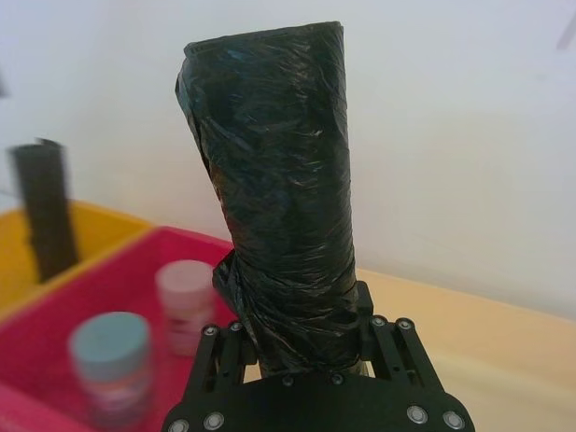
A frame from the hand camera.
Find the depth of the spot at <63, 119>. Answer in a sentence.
Its depth is about 57.9 cm.
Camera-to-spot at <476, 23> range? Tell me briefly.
32.1 cm from the camera.
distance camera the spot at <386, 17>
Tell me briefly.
Approximately 35.1 cm.
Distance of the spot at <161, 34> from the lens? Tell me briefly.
Around 46.0 cm.
